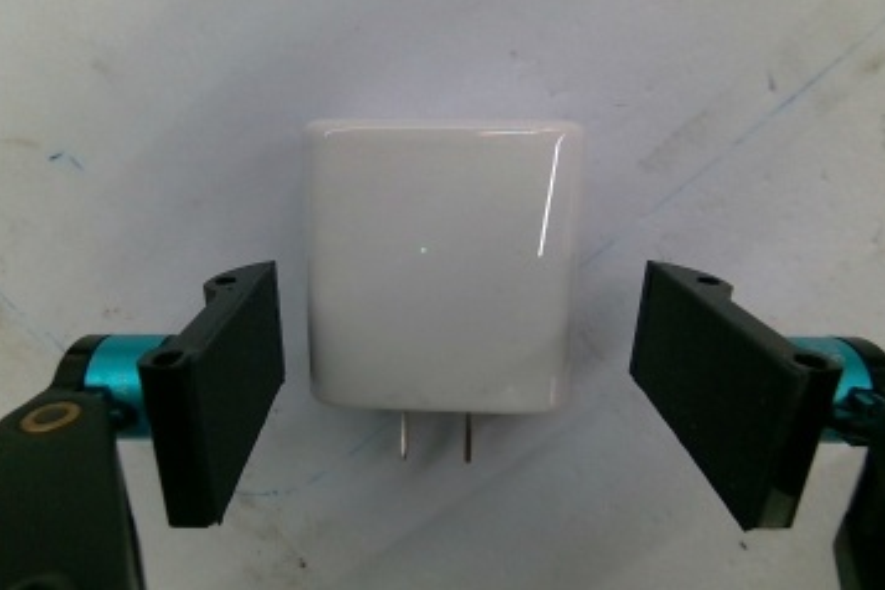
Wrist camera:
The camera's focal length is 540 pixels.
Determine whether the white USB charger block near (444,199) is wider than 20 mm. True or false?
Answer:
true
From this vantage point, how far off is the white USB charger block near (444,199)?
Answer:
92 mm
